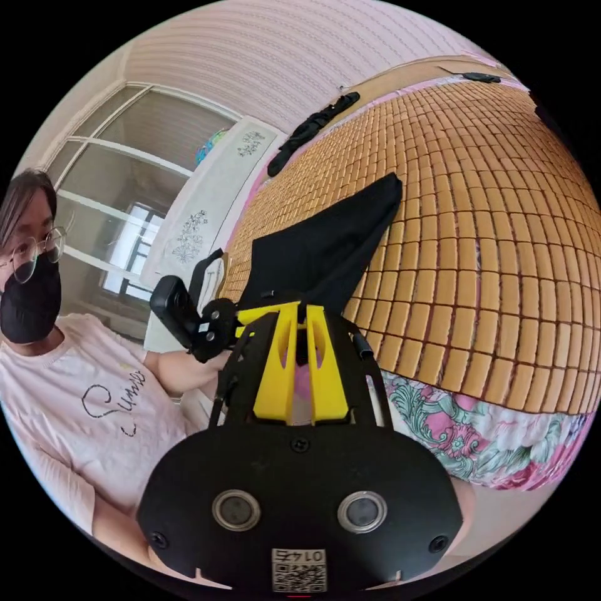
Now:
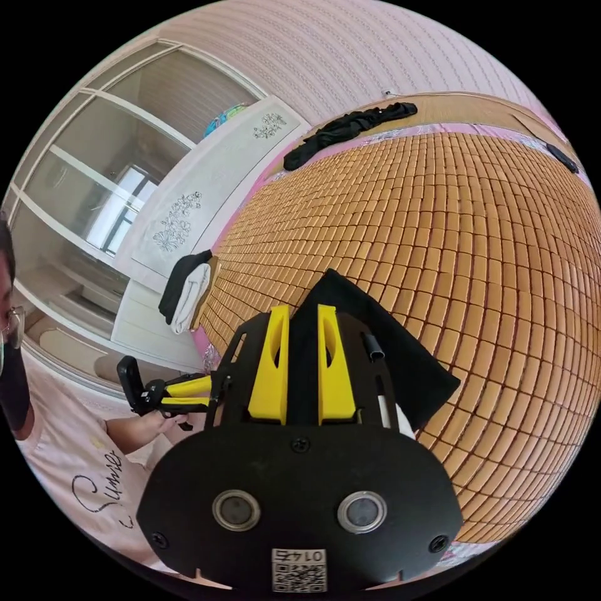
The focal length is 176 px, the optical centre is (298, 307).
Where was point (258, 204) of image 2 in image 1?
[253, 209]
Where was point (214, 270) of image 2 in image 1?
[227, 263]
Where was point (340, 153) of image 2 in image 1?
[304, 151]
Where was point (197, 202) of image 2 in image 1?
[204, 218]
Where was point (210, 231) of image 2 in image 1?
[219, 239]
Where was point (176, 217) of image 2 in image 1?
[189, 233]
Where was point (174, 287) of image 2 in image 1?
[196, 282]
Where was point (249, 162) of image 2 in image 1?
[240, 177]
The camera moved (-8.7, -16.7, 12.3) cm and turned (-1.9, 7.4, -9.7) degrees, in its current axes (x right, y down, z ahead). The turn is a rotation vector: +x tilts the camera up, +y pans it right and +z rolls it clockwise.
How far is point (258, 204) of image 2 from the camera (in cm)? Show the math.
Same point in image 1: (253, 209)
Lens distortion: too large to triangulate
Depth ≈ 78.0 cm
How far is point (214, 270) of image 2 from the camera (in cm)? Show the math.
Same point in image 1: (227, 263)
Lens distortion: too large to triangulate
Depth ≈ 66.4 cm
